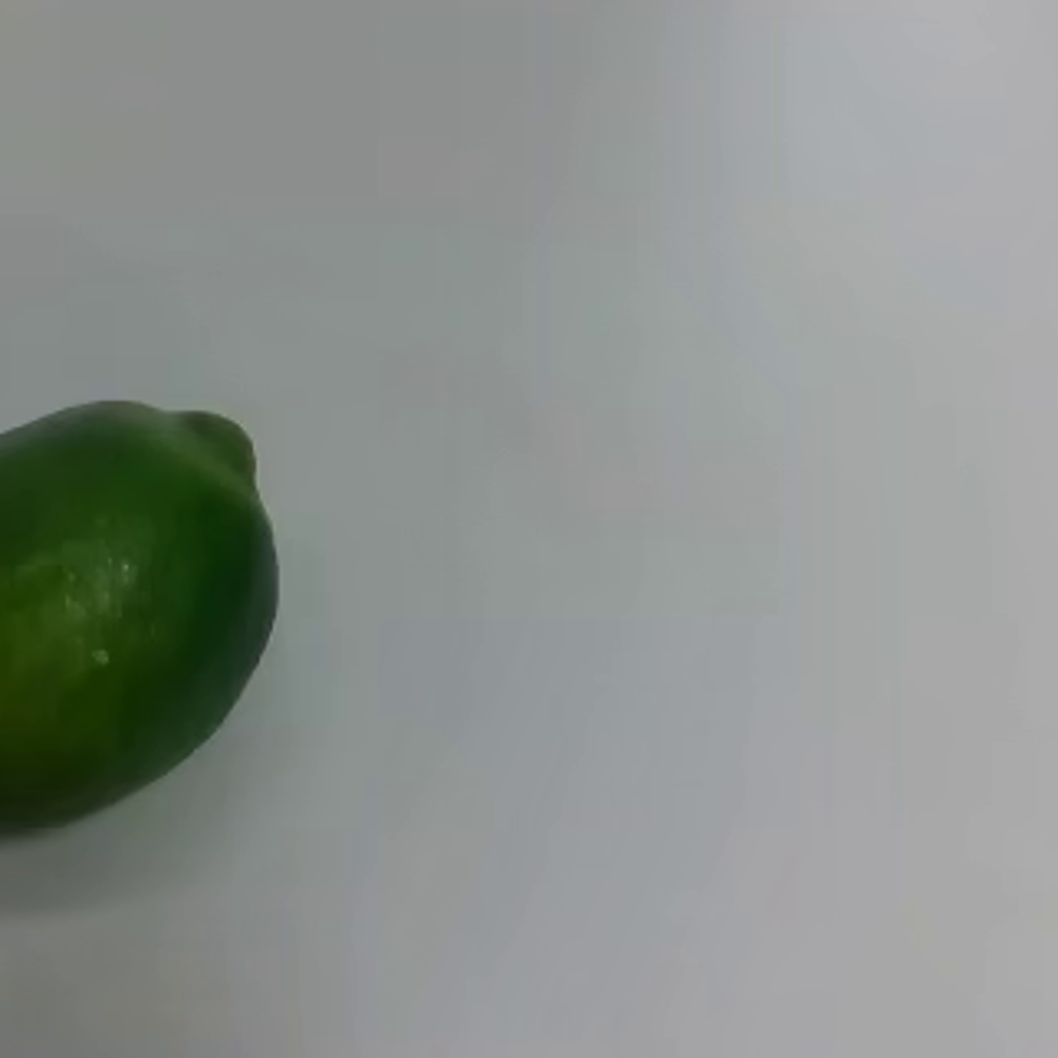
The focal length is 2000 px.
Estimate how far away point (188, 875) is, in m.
0.373
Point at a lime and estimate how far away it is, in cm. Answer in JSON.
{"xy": [60, 609], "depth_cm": 33.5}
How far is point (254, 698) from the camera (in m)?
0.392
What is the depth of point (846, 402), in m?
0.431
